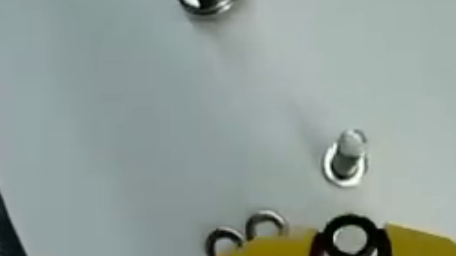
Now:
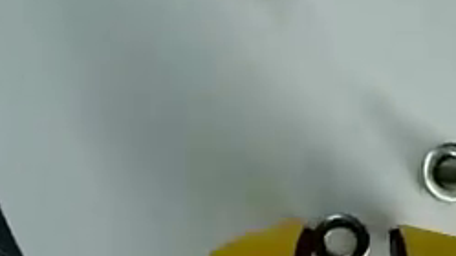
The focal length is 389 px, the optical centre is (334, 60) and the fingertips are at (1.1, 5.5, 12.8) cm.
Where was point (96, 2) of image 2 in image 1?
[89, 41]
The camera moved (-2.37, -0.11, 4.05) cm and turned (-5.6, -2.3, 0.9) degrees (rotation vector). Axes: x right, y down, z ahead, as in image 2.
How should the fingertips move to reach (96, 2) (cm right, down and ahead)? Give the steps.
Same point in image 1: (89, 41)
Lens distortion: too large to triangulate
Depth by eye ≈ 15.0 cm
Right of the camera ≈ -10.7 cm
Down from the camera ≈ -2.6 cm
From the fingertips = (right, down, depth) − fingertips = (-10.7, -2.6, 15.0) − (1.1, 5.5, 12.8) = (-11.8, -8.1, 2.2) cm
Is that point where the fingertips would close? no
